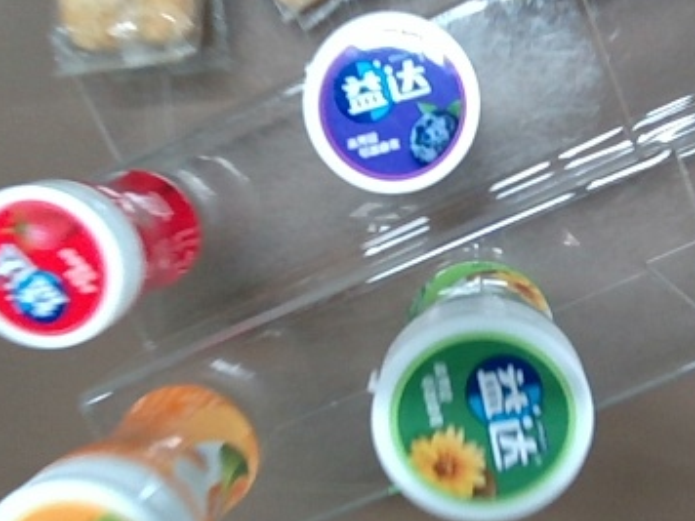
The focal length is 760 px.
Between point (x=114, y=342) and point (x=47, y=319), the one more in the foreground is point (x=47, y=319).
Between point (x=278, y=123) and point (x=440, y=53), the one more in the foreground is point (x=440, y=53).
Between point (x=506, y=250) and point (x=215, y=18), the one more in the foreground is point (x=506, y=250).
Point (x=379, y=32) lies at roughly 229 millimeters from the camera.
